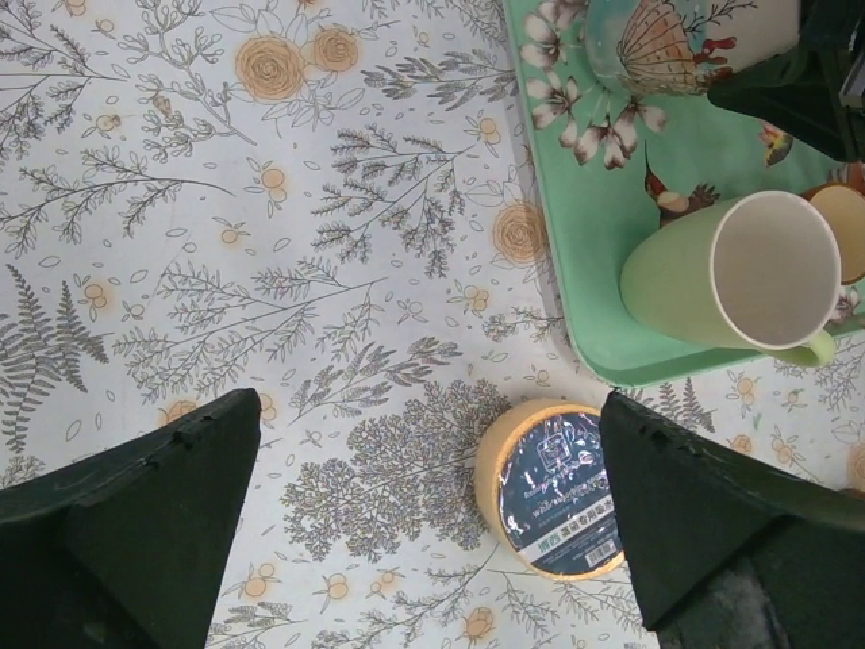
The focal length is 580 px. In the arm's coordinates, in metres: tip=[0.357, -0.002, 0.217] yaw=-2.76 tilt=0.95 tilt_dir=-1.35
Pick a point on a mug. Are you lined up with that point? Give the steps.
Mug: at (731, 276)
Spot straight below the gripper: (351, 382)
Offset right in the picture ≈ 0.226 m
Offset up in the picture ≈ 0.067 m
Picture right, in the arm's axes = (cos(yaw), sin(yaw)) = (cos(-2.76), sin(-2.76)) = (-0.928, -0.372)
Picture up, in the arm's axes = (-sin(yaw), cos(yaw)) = (0.372, -0.928)
Move = offset right * picture right + offset up * picture up = 0.226 * (-0.928, -0.372) + 0.067 * (0.372, -0.928) = (-0.185, -0.146) m
Goal = tip + move = (0.357, -0.002) + (-0.185, -0.146) = (0.172, -0.148) m
Distance to move = sqrt((-0.185)^2 + (-0.146)^2) = 0.236 m
Lined up (within 0.02 m)? 0.236 >= 0.02, so no
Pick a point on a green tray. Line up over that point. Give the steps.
Green tray: at (707, 149)
Spot straight below the gripper: (351, 382)
Offset right in the picture ≈ 0.243 m
Offset up in the picture ≈ 0.163 m
Picture right, in the arm's axes = (cos(yaw), sin(yaw)) = (cos(-2.76), sin(-2.76)) = (-0.928, -0.372)
Picture up, in the arm's axes = (-sin(yaw), cos(yaw)) = (0.372, -0.928)
Move = offset right * picture right + offset up * picture up = 0.243 * (-0.928, -0.372) + 0.163 * (0.372, -0.928) = (-0.165, -0.242) m
Goal = tip + move = (0.357, -0.002) + (-0.165, -0.242) = (0.192, -0.244) m
Distance to move = sqrt((-0.165)^2 + (-0.242)^2) = 0.293 m
Lined up before moving (within 0.02 m)? 0.293 >= 0.02, so no
